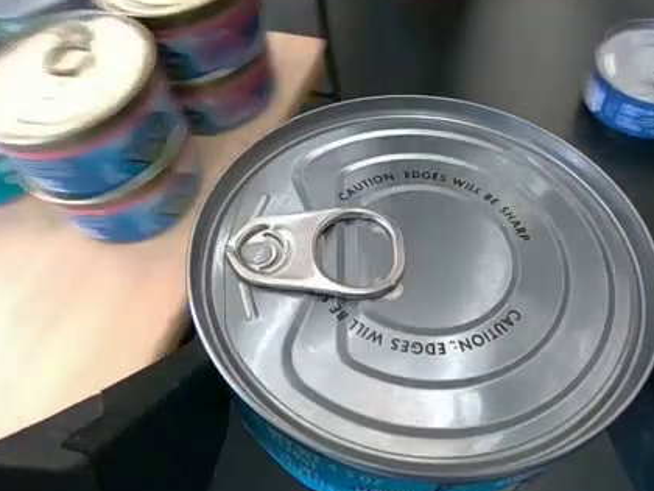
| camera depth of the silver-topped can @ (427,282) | 9 centimetres |
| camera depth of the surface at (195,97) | 29 centimetres |
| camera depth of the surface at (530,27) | 40 centimetres |
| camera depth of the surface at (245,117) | 32 centimetres |
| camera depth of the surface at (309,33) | 43 centimetres |
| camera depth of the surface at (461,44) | 40 centimetres |
